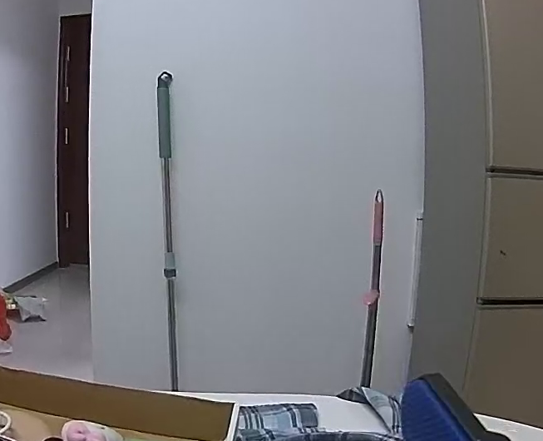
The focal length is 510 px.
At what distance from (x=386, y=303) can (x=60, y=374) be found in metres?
1.519

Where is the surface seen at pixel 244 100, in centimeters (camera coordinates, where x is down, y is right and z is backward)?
(-33.1, -7.1, -138.5)

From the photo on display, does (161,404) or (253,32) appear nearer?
(161,404)

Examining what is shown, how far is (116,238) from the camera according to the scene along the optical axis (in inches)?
55.95

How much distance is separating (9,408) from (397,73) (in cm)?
128.6

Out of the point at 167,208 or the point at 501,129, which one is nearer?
the point at 501,129

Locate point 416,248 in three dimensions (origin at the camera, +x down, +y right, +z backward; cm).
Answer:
(7.8, 41.8, -142.8)

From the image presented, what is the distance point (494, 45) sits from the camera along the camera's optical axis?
87.8 centimetres

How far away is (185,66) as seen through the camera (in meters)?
1.372

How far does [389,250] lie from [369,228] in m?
0.088

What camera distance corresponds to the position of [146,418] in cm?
38.3

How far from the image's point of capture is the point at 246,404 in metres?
0.477

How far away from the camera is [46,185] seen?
383.1 centimetres

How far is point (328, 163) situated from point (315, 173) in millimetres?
46

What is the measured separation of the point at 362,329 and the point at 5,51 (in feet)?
9.866

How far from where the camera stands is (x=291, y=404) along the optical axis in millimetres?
471

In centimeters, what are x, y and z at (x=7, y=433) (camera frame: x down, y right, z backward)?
(16.4, -19.5, -32.5)

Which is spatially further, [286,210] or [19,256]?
[19,256]

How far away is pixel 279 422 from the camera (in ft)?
1.434

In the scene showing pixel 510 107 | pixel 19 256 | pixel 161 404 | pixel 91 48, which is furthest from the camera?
pixel 19 256

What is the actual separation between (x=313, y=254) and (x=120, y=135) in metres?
0.640

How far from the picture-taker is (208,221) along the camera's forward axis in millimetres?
1420

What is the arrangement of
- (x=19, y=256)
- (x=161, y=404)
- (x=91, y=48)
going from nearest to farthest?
(x=161, y=404)
(x=91, y=48)
(x=19, y=256)
